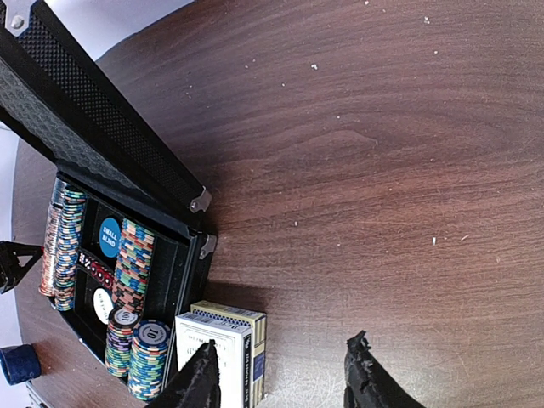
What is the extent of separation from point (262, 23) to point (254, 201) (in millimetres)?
184

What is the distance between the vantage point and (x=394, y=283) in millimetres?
192

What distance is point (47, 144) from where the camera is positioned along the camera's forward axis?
0.952ft

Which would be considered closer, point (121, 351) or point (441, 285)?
point (441, 285)

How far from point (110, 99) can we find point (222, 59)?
17.9cm

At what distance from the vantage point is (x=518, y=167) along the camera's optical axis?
0.526 feet

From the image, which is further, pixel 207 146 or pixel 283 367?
pixel 207 146

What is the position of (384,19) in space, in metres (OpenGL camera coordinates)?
(0.096, 0.162, -0.208)

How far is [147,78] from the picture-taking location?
318 mm

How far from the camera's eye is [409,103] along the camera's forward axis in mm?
198

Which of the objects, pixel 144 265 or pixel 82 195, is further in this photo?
pixel 82 195

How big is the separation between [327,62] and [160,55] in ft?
0.724

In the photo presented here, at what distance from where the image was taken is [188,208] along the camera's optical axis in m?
0.207

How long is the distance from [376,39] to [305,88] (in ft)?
0.257

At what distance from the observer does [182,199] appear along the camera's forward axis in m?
0.197

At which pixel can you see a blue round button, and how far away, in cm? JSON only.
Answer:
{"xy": [109, 237], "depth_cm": 30.5}

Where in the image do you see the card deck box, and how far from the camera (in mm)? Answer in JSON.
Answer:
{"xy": [223, 344], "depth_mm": 199}

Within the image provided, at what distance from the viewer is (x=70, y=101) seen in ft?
0.340

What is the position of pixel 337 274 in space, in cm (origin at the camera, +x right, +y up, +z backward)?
(4.6, -5.4, -21.0)
